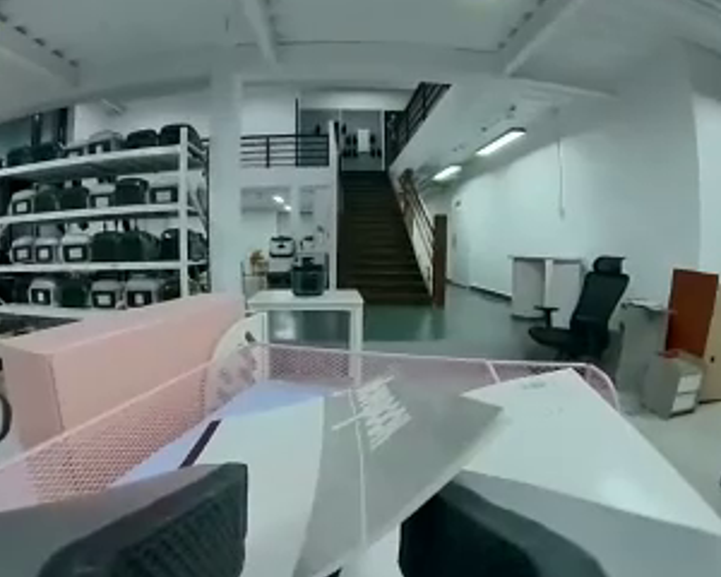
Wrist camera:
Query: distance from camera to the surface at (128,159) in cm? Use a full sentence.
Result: Measured from the camera, the surface at (128,159) is 239 centimetres away.
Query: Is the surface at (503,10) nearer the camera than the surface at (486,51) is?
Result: yes
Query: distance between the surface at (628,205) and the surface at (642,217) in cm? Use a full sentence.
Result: The Euclidean distance from the surface at (628,205) to the surface at (642,217) measures 20 centimetres.
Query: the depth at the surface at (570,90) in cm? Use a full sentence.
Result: The surface at (570,90) has a depth from the camera of 293 centimetres.
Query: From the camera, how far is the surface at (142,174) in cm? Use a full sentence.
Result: From the lens, the surface at (142,174) is about 280 centimetres away.
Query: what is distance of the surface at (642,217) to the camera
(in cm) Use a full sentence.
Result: The distance from the camera to the surface at (642,217) comes out to 277 centimetres.
